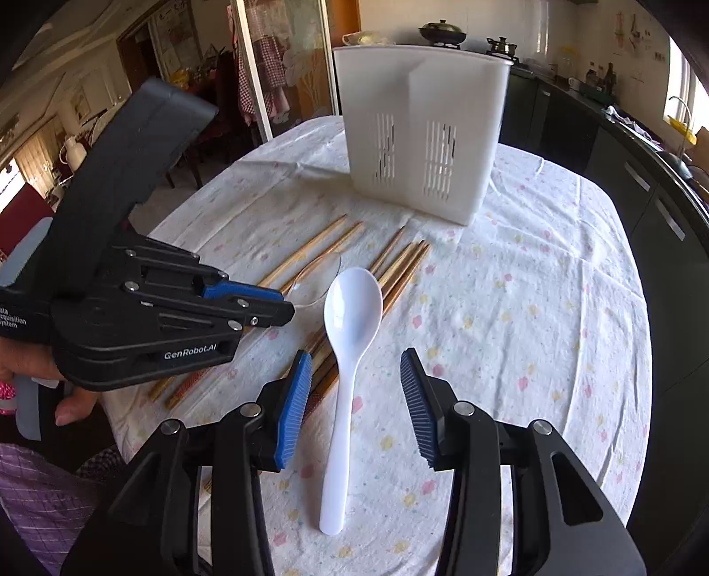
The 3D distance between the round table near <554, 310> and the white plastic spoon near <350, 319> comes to 6in.
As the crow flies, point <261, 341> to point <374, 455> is 4in.
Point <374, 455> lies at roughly 5in from the camera.
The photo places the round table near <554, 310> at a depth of 7in.
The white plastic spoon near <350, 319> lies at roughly 7in from the camera.
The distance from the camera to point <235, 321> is 5in.
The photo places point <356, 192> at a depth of 11in.
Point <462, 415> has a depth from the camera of 3in.
